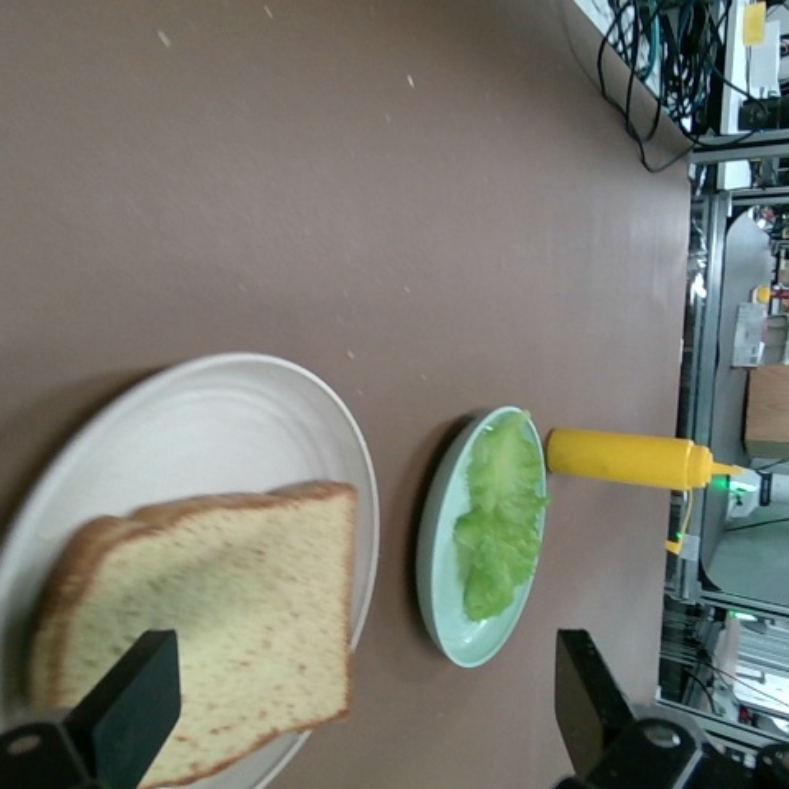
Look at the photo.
Input: Please provide the x, y, z coordinates, in inches, of the tan bread slice in a frame centered at the closed fingertips of the gripper and aligned with the camera (x right, y down, z forward).
Output: (-2.3, 0.4, 4.1)
